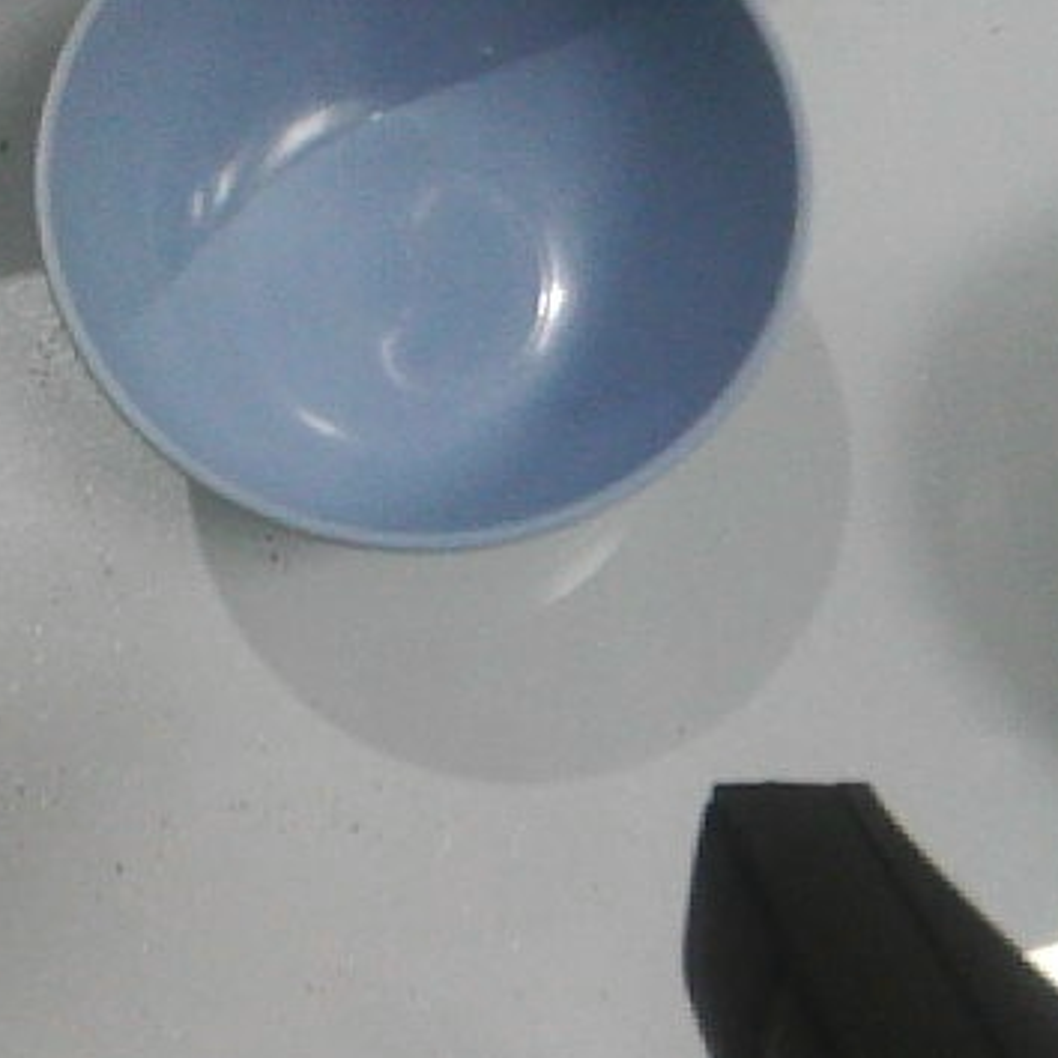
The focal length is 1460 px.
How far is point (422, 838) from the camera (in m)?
0.289
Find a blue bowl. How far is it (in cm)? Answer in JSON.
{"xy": [416, 162], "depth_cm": 32.2}
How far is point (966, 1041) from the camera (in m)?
0.081
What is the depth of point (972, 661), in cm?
29.4
